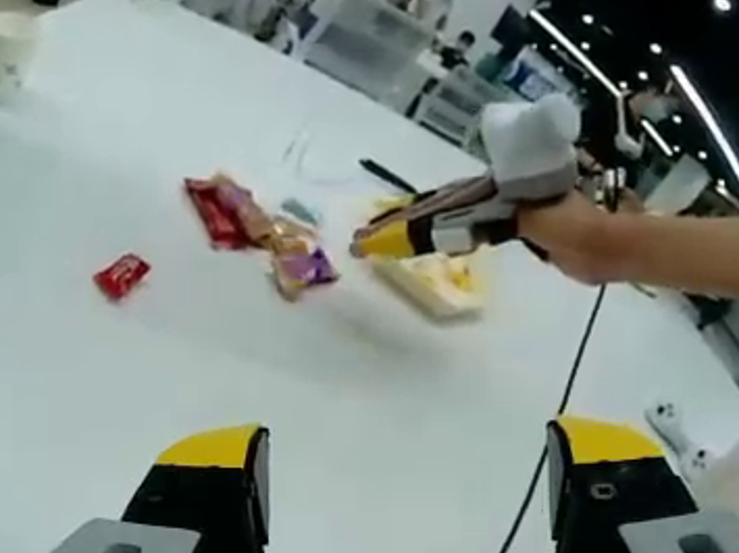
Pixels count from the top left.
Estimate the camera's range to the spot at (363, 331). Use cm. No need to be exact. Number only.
43

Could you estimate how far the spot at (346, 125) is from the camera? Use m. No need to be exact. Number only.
0.86

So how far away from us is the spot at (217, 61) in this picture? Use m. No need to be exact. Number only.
0.74

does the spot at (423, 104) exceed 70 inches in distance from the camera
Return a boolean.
true

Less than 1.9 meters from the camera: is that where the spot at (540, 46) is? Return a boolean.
false

